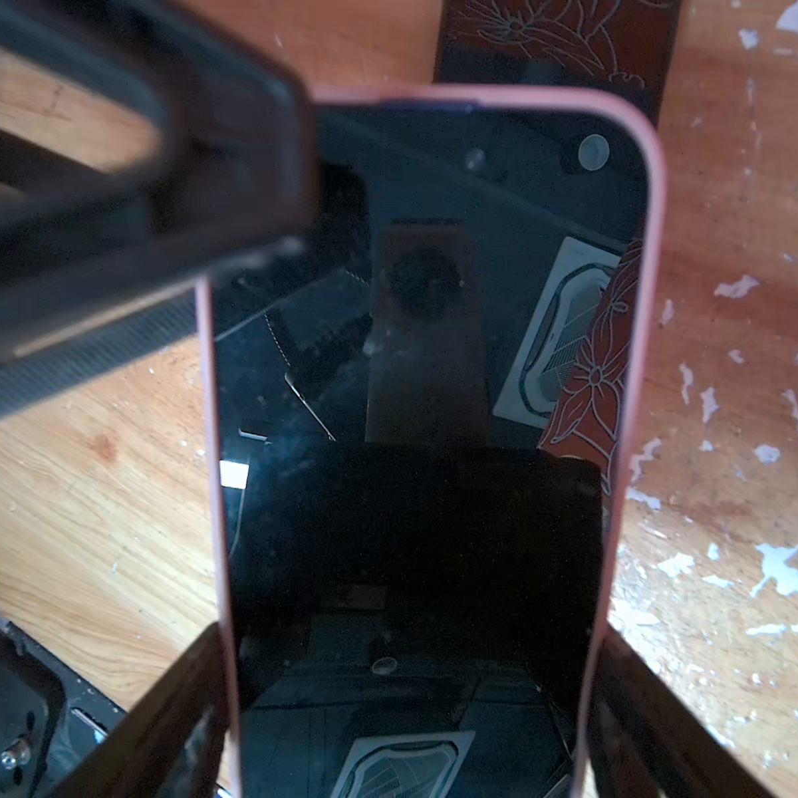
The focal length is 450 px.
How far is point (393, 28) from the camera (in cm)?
16.9
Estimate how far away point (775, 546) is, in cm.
14.3
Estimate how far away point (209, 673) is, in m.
0.083
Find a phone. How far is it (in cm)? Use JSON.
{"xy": [371, 702], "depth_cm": 9.7}
